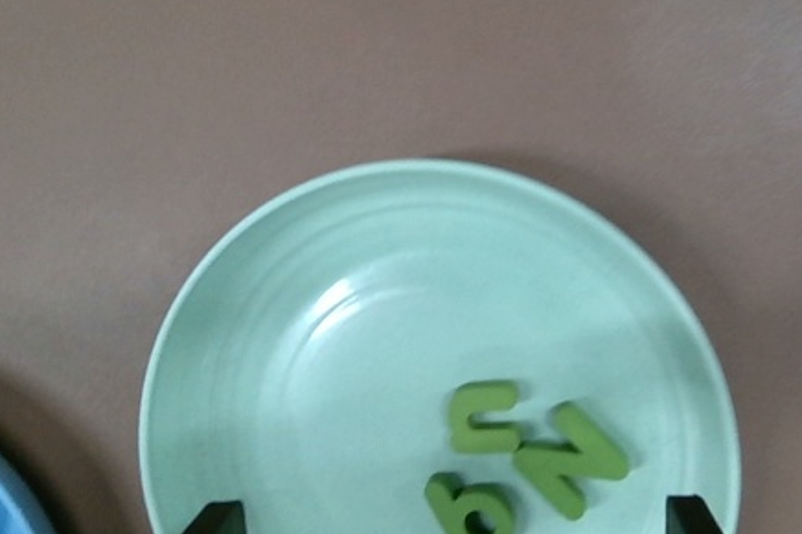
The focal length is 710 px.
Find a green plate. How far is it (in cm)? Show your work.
Pixel: (320, 337)
Opposite edges: (140, 423), (734, 423)
Size in the image = 734 - 140 = 594 px
True size ≈ 19.5 cm
Distance = focal length · true size / size in the image = 710 · 19.5 / 594 = 23.3 cm
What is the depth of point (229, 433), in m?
0.26
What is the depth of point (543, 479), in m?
0.24
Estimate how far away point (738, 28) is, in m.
0.23
